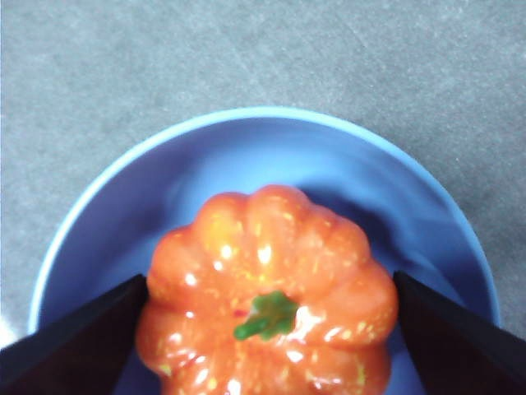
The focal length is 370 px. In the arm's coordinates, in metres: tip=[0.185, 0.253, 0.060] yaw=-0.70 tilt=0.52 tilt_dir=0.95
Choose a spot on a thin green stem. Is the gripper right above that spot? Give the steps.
Thin green stem: at (265, 315)
Spot straight below the gripper: (272, 285)
Offset right in the picture ≈ 0.000 m
Offset up in the picture ≈ -0.004 m
Picture right, in the arm's axes = (cos(yaw), sin(yaw)) = (cos(-0.70), sin(-0.70)) = (0.765, -0.644)
Picture up, in the arm's axes = (-sin(yaw), cos(yaw)) = (0.644, 0.765)
Move = offset right × picture right + offset up × picture up = 0.000 × (0.765, -0.644) + (-0.004) × (0.644, 0.765) = (-0.003, -0.003) m
Goal = tip + move = (0.185, 0.253) + (-0.003, -0.003) = (0.182, 0.250) m
Length of the move = √((-0.003)² + (-0.003)²) = 0.004 m
Lined up (within 0.02 m)? 0.004 < 0.02, so yes
